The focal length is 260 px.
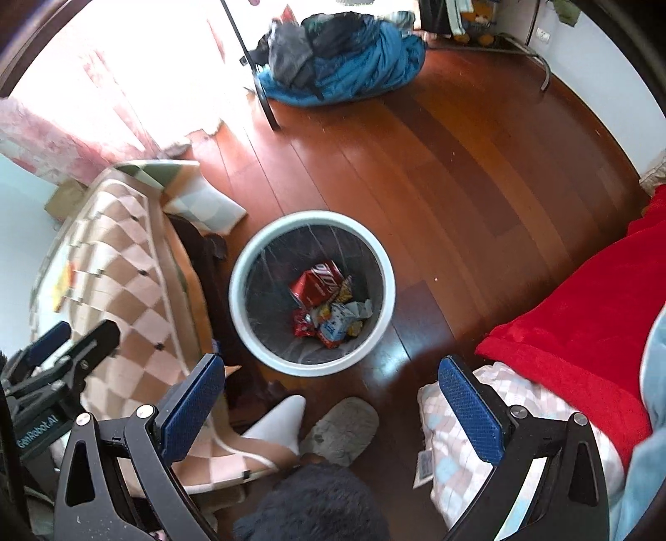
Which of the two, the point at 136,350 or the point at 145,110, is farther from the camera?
the point at 145,110

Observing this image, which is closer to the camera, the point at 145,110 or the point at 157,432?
the point at 157,432

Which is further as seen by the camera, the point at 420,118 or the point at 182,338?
the point at 420,118

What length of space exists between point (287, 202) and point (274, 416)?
56.5 cm

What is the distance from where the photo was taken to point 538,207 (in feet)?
1.887

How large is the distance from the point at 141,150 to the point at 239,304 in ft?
2.979

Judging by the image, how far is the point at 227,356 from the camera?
2.012ft

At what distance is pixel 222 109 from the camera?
0.892 metres

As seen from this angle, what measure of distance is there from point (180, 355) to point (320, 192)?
0.558 metres

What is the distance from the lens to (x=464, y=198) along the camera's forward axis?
624mm

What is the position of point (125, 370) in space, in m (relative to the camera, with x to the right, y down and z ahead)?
(-0.249, 0.107, 0.222)

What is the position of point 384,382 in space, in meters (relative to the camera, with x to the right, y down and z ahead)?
(0.126, 0.238, 0.570)

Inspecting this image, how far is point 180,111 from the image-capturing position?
708 millimetres

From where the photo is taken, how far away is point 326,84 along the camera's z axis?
0.637 m

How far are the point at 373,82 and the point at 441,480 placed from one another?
96.4 cm

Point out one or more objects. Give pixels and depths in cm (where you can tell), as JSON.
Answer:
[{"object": "white sock", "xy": [281, 420], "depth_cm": 43.9}, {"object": "red blanket", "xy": [583, 325]}, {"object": "crushed red can", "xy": [319, 283], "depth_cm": 52.4}, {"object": "checkered tablecloth", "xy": [125, 283], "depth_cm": 27.8}, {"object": "grey slipper", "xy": [341, 429], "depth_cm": 49.9}, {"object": "dark rack leg", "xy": [267, 104], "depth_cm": 68.4}]

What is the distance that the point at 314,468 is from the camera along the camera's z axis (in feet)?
1.040

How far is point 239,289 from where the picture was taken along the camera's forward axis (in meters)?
0.386
